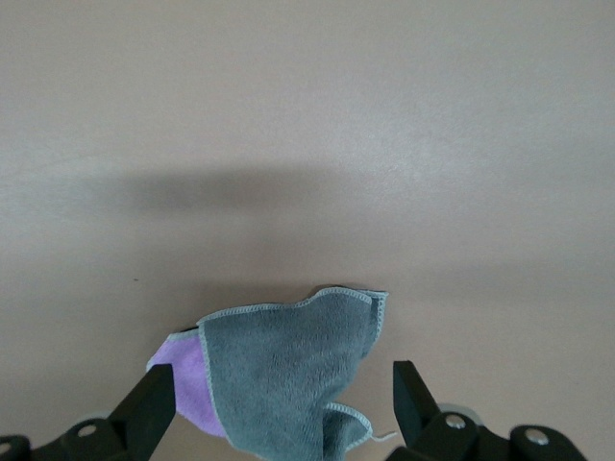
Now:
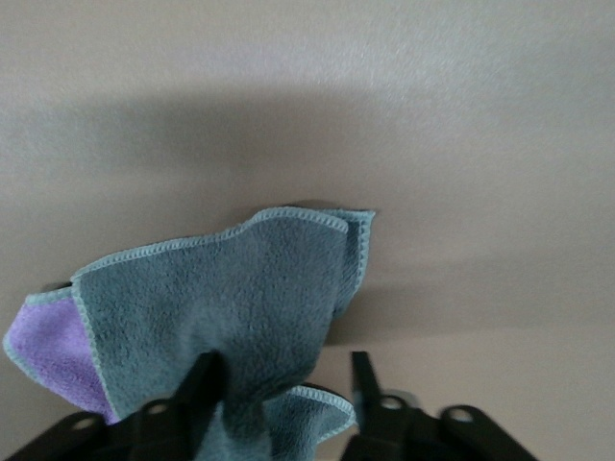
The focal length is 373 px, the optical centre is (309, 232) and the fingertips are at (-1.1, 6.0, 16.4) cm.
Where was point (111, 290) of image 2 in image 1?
[223, 332]
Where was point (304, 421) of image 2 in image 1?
[340, 429]
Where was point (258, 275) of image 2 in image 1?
[323, 326]
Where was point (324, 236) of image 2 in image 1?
[358, 305]
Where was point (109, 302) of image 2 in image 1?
[220, 340]
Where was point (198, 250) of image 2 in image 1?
[280, 311]
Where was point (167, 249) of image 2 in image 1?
[260, 309]
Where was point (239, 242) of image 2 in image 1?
[307, 309]
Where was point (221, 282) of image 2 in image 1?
[296, 333]
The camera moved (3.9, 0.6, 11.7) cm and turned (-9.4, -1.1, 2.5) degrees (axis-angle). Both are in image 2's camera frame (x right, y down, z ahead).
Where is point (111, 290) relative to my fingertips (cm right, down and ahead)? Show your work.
Same point in image 1: (223, 332)
Lens distortion: small
Without the rotation = (223, 332) rotated by (9.4, 1.1, -2.5) degrees = (236, 272)
Parallax in x = 236 - 111 = 125 px
Pixels from centre = 236 - 309 = -73 px
Depth = (focal length × move right - pixels from centre × move ahead) / parallax = (373 × 3.9 - (-73) × 11.7) / 125 = (1454.7 - (-854.1)) / 125 = 2308.8 / 125 = 18.5 cm
Right of the camera = (x - centre x) × depth / focal length = (111 - 309) × 18.5 / 373 = -9.8 cm
Down from the camera = (y - centre y) × depth / focal length = (290 - 232) × 18.5 / 373 = 2.9 cm
Offset = (right, down, depth) - fingertips = (-9.8, 2.9, 18.5) - (-1.1, 6.0, 16.4) = (-8.7, -3.1, 2.1) cm
Between the fingers? no
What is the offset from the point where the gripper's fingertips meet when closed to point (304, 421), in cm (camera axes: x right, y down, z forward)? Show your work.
Same point in image 1: (340, 429)
Lens distortion: small
Without the rotation = (340, 429) rotated by (9.4, 1.1, -2.5) degrees = (352, 355)
Parallax in y = 355 - 421 = -66 px
Pixels from centre = 355 - 232 = 123 px
Depth = (focal length × move down - pixels from centre × move ahead) / parallax = (373 × 0.6 - 123 × 11.7) / (-66) = (223.8 - 1439.1) / (-66) = -1215.3 / (-66) = 18.4 cm
Right of the camera = (x - centre x) × depth / focal length = (304 - 309) × 18.4 / 373 = -0.2 cm
Down from the camera = (y - centre y) × depth / focal length = (421 - 232) × 18.4 / 373 = 9.3 cm
Offset = (right, down, depth) - fingertips = (-0.2, 9.3, 18.4) - (-1.1, 6.0, 16.4) = (0.9, 3.3, 2.0) cm
Between the fingers? no
